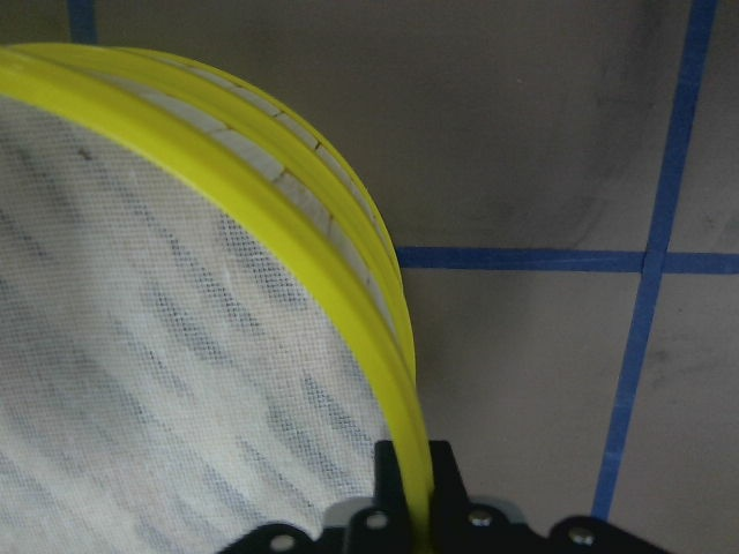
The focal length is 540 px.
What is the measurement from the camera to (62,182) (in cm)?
15.4

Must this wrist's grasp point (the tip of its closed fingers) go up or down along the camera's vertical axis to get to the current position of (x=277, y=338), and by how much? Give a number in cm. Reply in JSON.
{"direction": "up", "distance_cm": 3.9}

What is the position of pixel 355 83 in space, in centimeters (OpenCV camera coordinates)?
(-0.6, -7.8, 21.4)

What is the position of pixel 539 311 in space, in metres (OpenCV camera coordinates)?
(0.078, 0.015, 0.248)

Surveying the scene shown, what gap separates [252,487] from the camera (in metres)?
0.182

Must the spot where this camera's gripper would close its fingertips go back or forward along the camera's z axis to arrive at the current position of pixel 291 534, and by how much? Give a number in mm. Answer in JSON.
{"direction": "back", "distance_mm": 54}

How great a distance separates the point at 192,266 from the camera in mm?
161

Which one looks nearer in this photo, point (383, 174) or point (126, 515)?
point (126, 515)

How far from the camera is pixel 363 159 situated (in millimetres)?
224

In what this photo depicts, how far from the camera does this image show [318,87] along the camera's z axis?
0.214 metres

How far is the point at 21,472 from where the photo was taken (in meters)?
0.181

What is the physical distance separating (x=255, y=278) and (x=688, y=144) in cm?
19.0

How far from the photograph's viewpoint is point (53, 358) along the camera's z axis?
0.571ft

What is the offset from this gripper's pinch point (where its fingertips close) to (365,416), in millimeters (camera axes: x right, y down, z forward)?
(-14, -16, 1)

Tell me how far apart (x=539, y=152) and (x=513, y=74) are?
0.034 metres

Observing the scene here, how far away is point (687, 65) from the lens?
0.707ft

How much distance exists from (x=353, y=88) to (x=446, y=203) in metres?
0.061

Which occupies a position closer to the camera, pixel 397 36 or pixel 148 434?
pixel 148 434

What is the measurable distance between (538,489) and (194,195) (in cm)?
23.1

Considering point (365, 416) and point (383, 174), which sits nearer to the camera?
point (365, 416)

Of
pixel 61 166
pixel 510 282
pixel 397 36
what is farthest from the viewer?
pixel 510 282

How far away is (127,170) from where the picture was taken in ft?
0.497

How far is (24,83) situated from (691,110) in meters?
0.234

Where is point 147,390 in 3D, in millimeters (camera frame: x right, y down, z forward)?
(-74, 37, 177)

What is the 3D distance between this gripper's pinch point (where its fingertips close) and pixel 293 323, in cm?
5.7

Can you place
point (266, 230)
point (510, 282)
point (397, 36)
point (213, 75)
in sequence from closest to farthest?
1. point (266, 230)
2. point (213, 75)
3. point (397, 36)
4. point (510, 282)

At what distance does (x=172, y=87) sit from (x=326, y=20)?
0.108 meters
